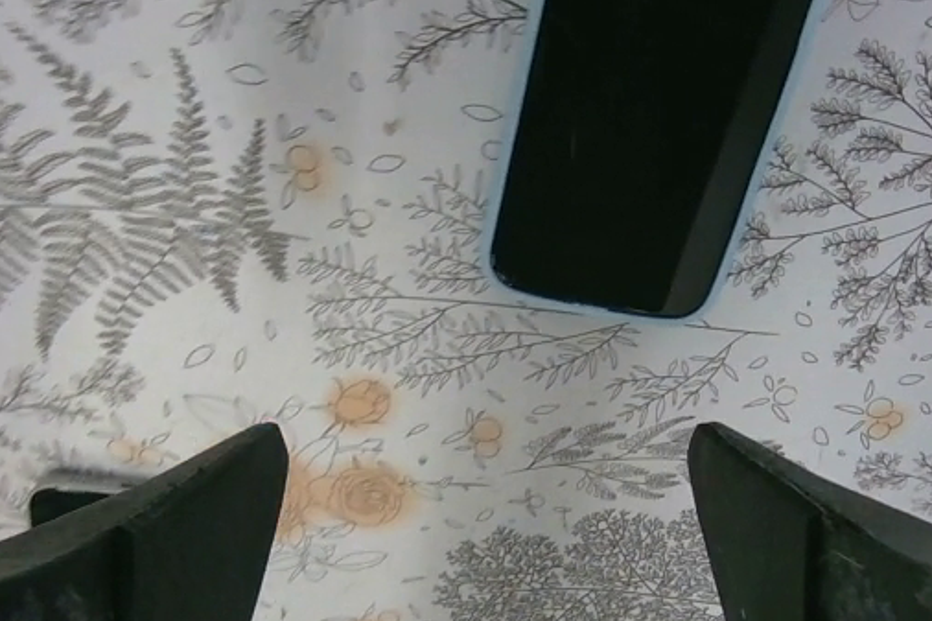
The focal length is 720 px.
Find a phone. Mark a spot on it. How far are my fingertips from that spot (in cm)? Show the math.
Where the fingertips would meet: at (481, 444), depth ≈ 14.9 cm
Phone: at (676, 2), depth ≈ 19.1 cm
Forward = object depth - fingertip depth = 19.1 - 14.9 = 4.2 cm
Right of the fingertips ≈ 5.2 cm
Down from the fingertips ≈ -11.2 cm
Straight-line distance = √(forward² + right² + down²) = √(4.2² + 5.2² + (-11.2)²) = 13.0 cm
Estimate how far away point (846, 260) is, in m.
0.234
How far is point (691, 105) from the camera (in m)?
0.202
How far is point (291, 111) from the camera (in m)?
0.207
